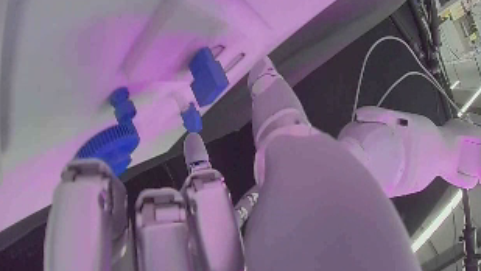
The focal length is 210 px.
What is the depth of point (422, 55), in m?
0.471
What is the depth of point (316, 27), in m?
0.232
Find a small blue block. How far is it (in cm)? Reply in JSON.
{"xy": [209, 75], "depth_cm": 11.8}
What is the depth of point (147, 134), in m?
0.199
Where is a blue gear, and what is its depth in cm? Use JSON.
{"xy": [106, 144], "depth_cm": 12.9}
